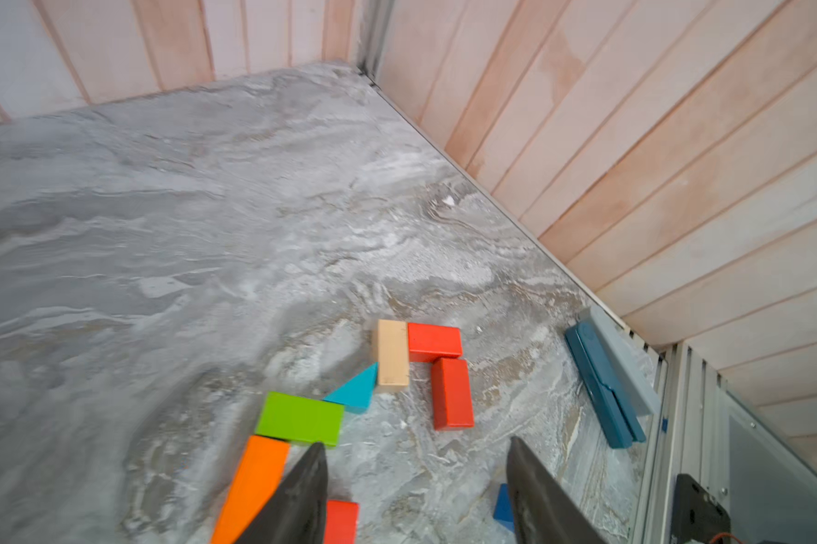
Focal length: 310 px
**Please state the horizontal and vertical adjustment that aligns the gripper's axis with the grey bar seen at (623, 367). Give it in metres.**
Right 0.266 metres, down 0.190 metres

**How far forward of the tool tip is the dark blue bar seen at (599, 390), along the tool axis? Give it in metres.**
0.213 metres

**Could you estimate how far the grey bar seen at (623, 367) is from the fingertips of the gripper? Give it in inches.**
16.0 inches

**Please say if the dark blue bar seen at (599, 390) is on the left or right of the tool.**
Right

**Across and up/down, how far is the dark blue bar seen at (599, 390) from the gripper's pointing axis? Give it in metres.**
Right 0.221 metres, down 0.196 metres

